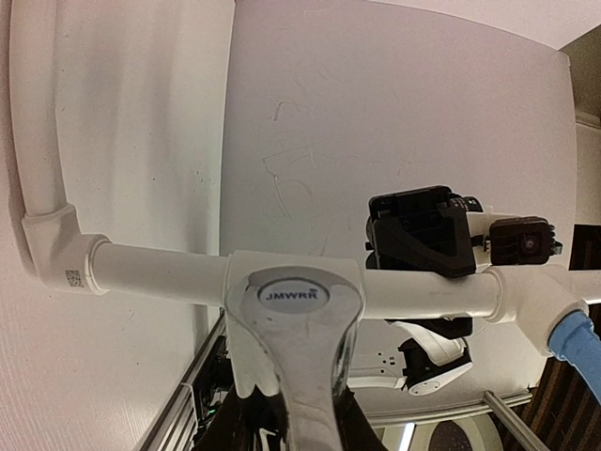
The point at column 554, row 119 and the point at column 18, row 236: which one is nearer to the camera?

the point at column 18, row 236

What distance separates the point at column 419, row 89 from the point at column 554, row 119? No need to be exact.

17 inches

Next, the distance between the point at column 79, row 160 and the point at column 75, row 272. No need to be exact.

4 inches

Tell which is farther away: the point at column 419, row 89 or the point at column 79, row 160.

the point at column 419, row 89

Identify whichever of the point at column 177, row 219 and the point at column 95, row 202 lies farther from the camera.

the point at column 177, row 219

Distance between the point at column 18, row 236 and the point at column 177, row 219 please
No need to be exact.

11 inches

